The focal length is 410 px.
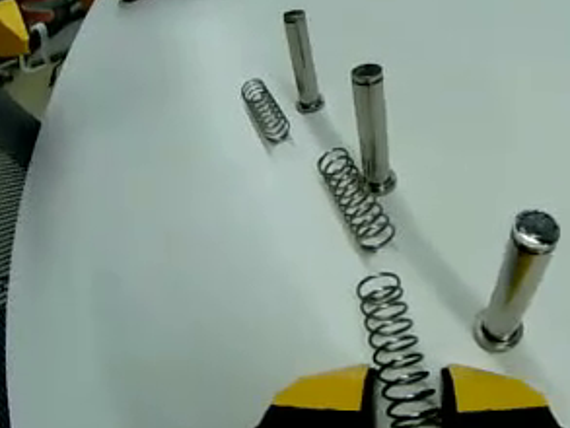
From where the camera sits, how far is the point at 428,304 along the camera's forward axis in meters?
0.135

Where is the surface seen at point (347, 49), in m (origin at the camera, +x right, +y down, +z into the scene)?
(0.040, -0.116, 0.272)

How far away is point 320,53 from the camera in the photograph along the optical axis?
10.86 inches

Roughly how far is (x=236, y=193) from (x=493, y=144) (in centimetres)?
12.7

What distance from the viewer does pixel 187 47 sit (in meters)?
0.340

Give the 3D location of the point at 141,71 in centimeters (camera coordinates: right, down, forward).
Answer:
(-13.4, -11.8, 33.1)

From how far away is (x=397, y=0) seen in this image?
0.322 meters

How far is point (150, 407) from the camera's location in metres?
0.135

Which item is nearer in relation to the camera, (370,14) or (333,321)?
(333,321)

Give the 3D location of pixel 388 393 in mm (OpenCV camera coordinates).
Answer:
(29, 58, 119)

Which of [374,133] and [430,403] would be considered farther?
[374,133]

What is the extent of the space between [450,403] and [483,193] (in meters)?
0.101

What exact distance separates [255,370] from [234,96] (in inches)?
7.09

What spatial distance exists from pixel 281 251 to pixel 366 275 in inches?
1.45

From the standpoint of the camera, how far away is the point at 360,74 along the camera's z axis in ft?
0.450

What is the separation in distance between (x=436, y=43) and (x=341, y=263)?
189 mm

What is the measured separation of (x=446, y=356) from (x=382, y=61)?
0.652ft

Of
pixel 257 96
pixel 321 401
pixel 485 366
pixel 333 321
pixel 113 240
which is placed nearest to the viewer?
pixel 321 401

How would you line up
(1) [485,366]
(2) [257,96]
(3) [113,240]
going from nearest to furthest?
(1) [485,366]
(3) [113,240]
(2) [257,96]

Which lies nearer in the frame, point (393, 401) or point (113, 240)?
point (393, 401)

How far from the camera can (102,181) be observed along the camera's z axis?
0.764 feet

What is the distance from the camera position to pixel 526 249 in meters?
0.079

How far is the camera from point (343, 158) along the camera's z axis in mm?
191
